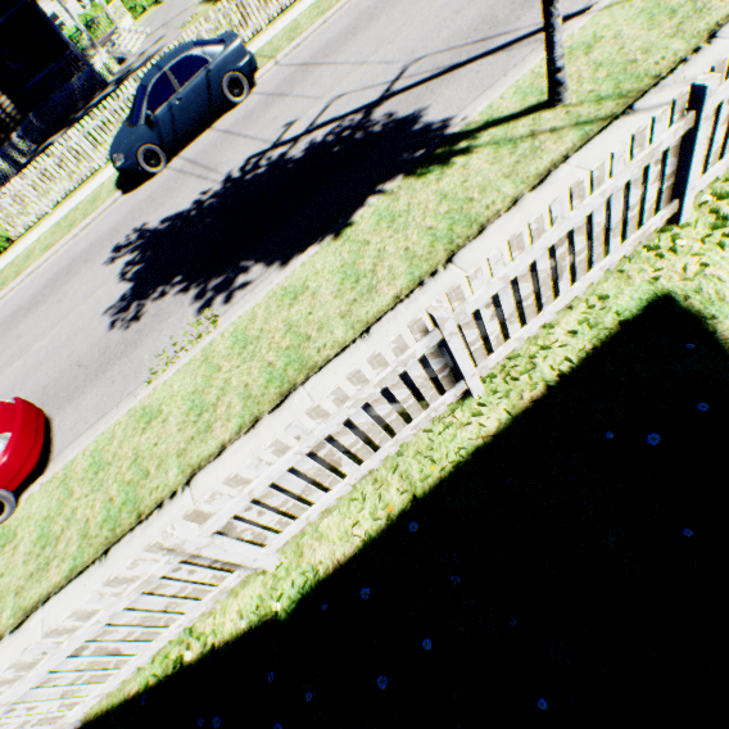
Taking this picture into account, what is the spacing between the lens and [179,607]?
3.56 m

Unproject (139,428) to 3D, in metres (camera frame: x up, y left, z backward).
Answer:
(-0.90, 3.16, -5.75)

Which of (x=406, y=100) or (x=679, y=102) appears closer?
(x=679, y=102)

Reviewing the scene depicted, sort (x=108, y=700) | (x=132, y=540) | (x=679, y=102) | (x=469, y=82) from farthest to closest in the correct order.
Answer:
(x=469, y=82), (x=132, y=540), (x=108, y=700), (x=679, y=102)

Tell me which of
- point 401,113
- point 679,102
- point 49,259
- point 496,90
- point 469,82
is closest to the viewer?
point 679,102

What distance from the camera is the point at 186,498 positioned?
15.3 feet

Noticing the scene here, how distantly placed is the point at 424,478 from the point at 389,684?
1.55 m

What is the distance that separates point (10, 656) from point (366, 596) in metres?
4.45

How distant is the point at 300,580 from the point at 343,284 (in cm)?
352

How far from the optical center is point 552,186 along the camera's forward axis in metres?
4.75

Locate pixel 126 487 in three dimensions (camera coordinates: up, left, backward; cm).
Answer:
(-158, 305, -521)

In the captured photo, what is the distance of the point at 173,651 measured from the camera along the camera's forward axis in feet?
12.6

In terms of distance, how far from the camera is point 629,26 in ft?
18.7

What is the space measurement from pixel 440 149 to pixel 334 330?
3.28 metres

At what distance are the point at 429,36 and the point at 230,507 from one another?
32.1ft

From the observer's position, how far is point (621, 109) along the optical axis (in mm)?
4917

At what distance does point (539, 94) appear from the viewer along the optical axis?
5.77m

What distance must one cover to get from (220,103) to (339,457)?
39.1ft

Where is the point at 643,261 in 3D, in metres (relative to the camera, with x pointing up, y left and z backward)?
(0.95, -2.60, -3.85)

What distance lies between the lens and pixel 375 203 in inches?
241

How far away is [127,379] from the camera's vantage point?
22.3ft

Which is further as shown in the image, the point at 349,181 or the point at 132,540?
the point at 349,181

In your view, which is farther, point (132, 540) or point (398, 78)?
point (398, 78)
